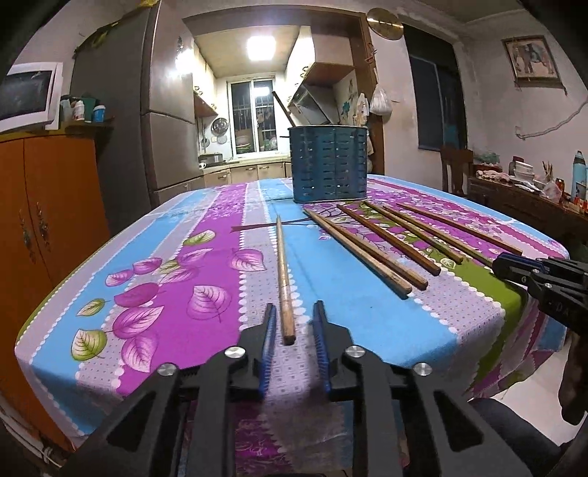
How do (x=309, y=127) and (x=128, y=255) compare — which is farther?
(x=309, y=127)

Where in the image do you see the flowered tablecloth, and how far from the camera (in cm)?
(154, 294), 16.2 cm

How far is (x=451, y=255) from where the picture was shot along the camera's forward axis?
0.593ft

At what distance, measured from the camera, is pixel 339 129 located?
34.8 centimetres

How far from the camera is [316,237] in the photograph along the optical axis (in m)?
0.248

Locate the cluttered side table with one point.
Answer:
(526,198)

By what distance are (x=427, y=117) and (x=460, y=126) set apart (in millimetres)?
554

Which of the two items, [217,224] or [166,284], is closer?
[166,284]

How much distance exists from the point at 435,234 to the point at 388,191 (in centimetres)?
28.7

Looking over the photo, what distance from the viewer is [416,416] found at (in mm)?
48

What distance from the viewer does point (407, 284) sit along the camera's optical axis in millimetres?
142

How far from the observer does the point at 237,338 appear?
4.71 inches

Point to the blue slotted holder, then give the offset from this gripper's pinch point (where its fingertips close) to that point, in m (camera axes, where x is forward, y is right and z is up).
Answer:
[329, 163], offset (0.244, 0.064, 0.186)

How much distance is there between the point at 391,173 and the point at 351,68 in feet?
3.472

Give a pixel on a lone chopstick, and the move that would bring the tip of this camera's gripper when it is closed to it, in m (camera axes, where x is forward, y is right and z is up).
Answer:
(284,272), offset (0.048, -0.007, 0.017)

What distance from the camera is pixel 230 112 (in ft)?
10.083

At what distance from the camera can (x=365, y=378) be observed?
0.062m

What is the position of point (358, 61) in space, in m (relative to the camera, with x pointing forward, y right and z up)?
(1.319, 0.542, 1.557)

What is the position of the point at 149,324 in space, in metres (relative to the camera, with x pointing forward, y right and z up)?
(0.127, -0.099, -0.052)

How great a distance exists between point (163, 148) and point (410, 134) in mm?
1715
